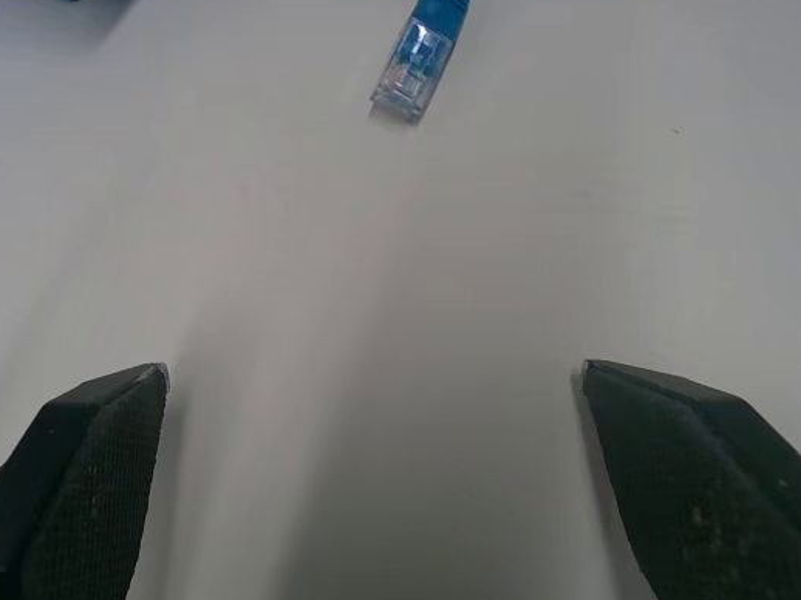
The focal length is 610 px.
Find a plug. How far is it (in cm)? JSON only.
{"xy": [421, 59], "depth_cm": 13.4}
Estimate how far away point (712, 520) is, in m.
0.07
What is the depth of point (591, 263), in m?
0.11
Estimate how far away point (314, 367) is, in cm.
11.0
